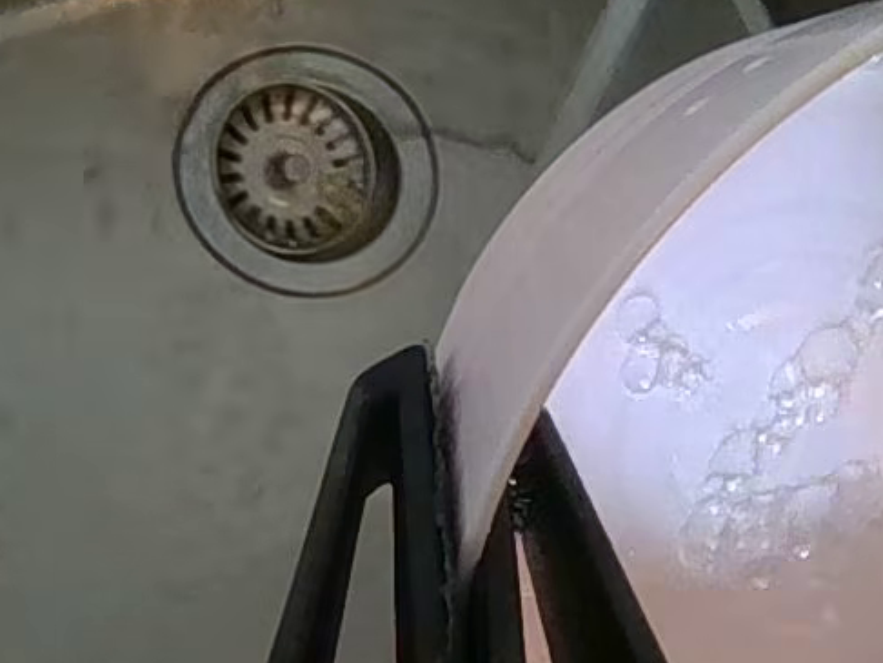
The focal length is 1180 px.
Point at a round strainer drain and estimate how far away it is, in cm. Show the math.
Location: (304, 160)
Edge pixels: (189, 113), (422, 230)
Size in pixels = √((422 - 189)² + (230 - 113)²) = 261 px
Real size ≈ 11.6 cm
Depth = focal length · real size / size in pixels = 1180 · 11.6 / 261 = 52.4 cm
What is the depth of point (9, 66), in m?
0.516
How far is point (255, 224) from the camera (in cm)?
51.7
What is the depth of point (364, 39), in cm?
54.1
